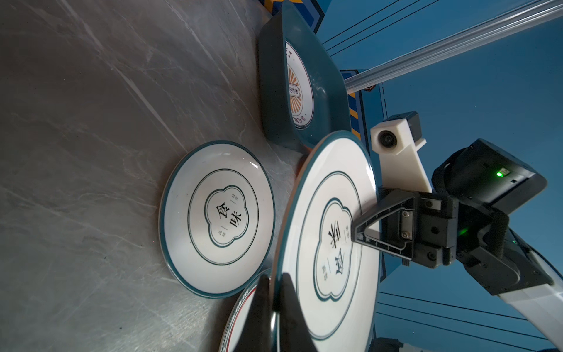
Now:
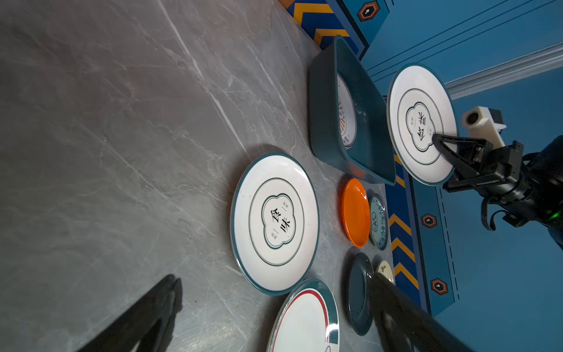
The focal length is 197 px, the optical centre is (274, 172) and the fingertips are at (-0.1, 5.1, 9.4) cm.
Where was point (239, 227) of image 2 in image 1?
[173, 232]
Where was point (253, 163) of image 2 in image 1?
[187, 156]
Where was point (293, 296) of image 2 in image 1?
[246, 293]
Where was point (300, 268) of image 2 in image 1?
[255, 261]
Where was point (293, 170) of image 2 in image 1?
[241, 158]
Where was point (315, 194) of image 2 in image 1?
[269, 181]
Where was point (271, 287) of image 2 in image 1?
[218, 290]
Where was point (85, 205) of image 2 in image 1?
out of view
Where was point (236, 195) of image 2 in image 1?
[165, 197]
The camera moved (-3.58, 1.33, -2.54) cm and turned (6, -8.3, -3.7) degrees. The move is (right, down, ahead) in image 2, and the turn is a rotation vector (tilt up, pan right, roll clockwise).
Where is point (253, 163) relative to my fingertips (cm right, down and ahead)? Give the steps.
Match in image 1: (187, 156)
Lens distortion: small
Corrected for the turn = (187, 156) rotated by (-6, 8.3, 3.7) degrees = (220, 173)
Parallax in x = 220 - 253 = -33 px
Pixels from centre = 220 - 274 = -54 px
Depth = (focal length · move right - pixels from centre · move ahead) / parallax = (197 · (-3.58) - (-54) · (-2.54)) / (-33) = (-705.26 - 137.16) / (-33) = -842.42 / (-33) = 25.5 cm
Right of the camera = (x - centre x) · depth / focal length = (253 - 274) · 25.5 / 197 = -2.7 cm
Down from the camera = (y - centre y) · depth / focal length = (163 - 172) · 25.5 / 197 = -1.2 cm
Offset = (right, down, depth) - fingertips = (-2.7, -1.2, 25.5) - (-0.1, 5.1, 9.4) = (-2.6, -6.3, 16.1) cm
Between the fingers? no
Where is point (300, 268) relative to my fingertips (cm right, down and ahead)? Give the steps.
Match in image 1: (255, 261)
Lens distortion: small
Corrected for the turn = (255, 261) rotated by (-6, 8.3, 3.7) degrees = (277, 286)
Parallax in x = 277 - 300 = -23 px
Pixels from centre = 277 - 274 = 3 px
Depth = (focal length · move right - pixels from centre · move ahead) / parallax = (197 · (-3.58) - 3 · (-2.54)) / (-23) = (-705.26 - (-7.62)) / (-23) = -697.64 / (-23) = 30.3 cm
Right of the camera ≈ 4.0 cm
Down from the camera ≈ 13.8 cm
Offset = (right, down, depth) - fingertips = (4.0, 13.8, 30.3) - (-0.1, 5.1, 9.4) = (4.1, 8.7, 20.9) cm
Between the fingers? no
